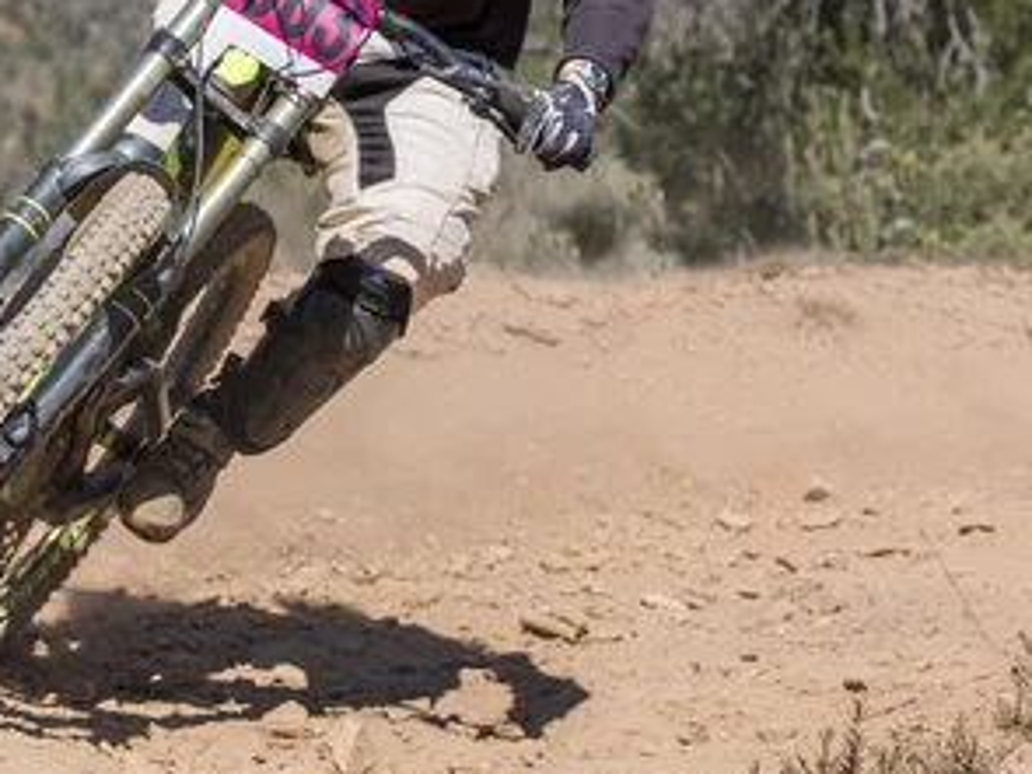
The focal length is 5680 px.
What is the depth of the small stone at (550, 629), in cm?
1438.7
